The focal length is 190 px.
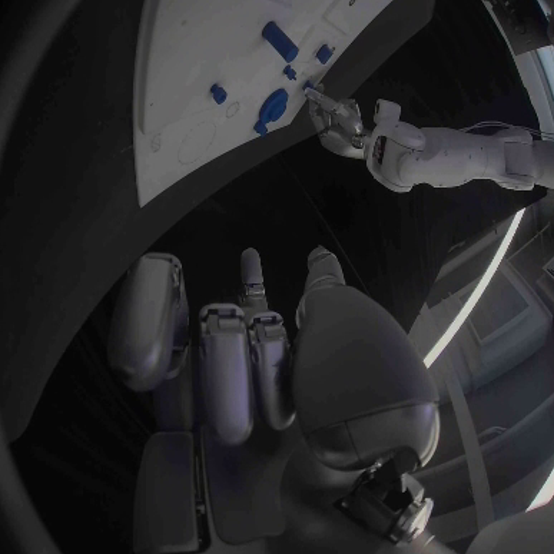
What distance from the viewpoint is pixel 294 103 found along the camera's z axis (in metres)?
0.32

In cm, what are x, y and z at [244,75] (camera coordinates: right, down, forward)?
(-4.0, -17.6, 16.9)

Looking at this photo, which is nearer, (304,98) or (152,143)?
(152,143)

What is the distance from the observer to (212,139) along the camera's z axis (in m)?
0.23

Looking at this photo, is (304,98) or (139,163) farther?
(304,98)

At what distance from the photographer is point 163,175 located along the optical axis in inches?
8.14

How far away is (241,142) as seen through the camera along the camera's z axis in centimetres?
30.1

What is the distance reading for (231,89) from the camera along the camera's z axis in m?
0.18

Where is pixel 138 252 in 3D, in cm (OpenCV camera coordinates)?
(-23.2, -3.4, 27.9)

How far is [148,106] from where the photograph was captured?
0.12 m

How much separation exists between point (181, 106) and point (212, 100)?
0.126ft

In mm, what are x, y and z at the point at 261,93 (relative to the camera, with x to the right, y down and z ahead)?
(-26, -203, 225)

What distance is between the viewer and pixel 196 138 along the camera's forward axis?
0.21 metres

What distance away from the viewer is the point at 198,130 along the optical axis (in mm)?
198

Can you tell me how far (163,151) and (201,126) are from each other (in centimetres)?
4.9

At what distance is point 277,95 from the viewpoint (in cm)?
24.4

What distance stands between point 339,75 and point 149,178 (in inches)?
17.11

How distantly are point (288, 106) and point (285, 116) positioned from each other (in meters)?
0.03

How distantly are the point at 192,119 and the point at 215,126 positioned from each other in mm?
45

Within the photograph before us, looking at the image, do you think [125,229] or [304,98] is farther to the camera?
[304,98]

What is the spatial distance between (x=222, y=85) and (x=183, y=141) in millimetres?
67
